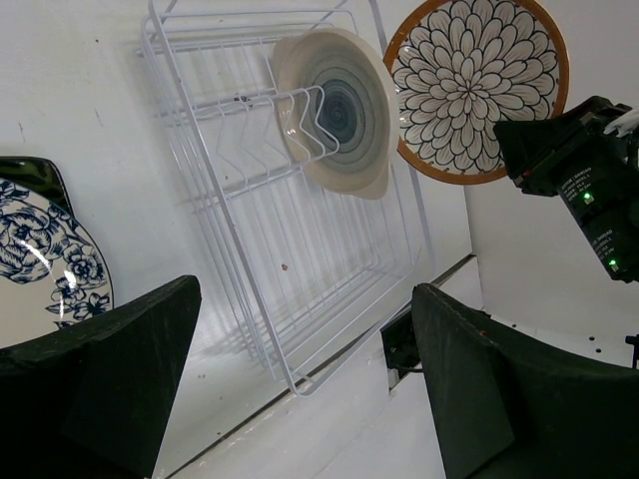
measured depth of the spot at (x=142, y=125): 40.4 cm
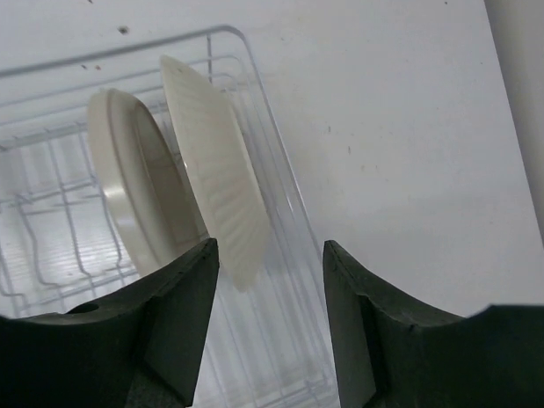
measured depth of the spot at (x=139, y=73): 41.2 cm
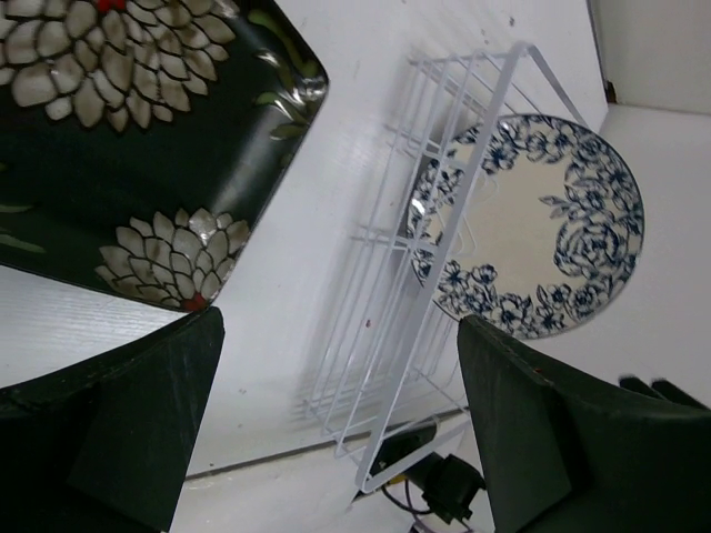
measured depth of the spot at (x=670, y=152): 85.3 cm
